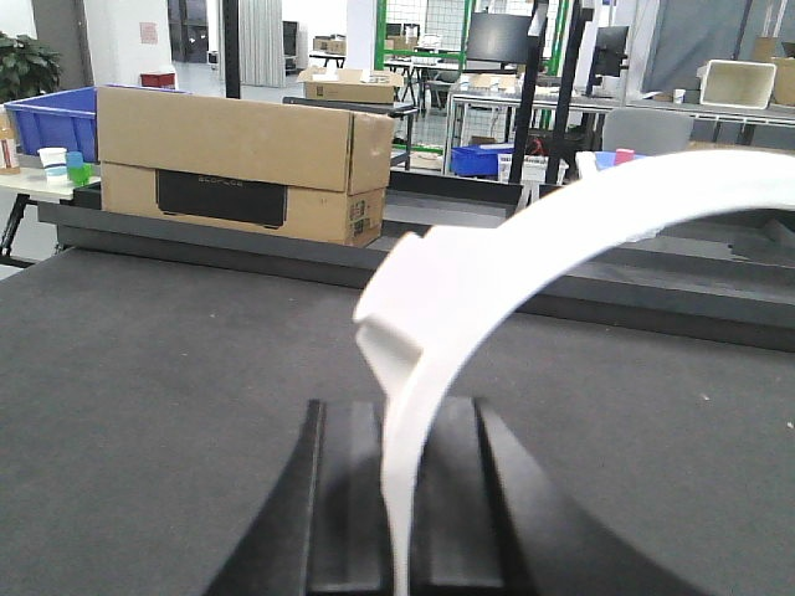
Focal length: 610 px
Query: I'm about to grab the box at (250, 167). How wide is it?
Result: Just about 0.21 meters.
Query: Compute the depth of the box at (250, 167) in camera coordinates.
Result: It's about 1.02 meters away.
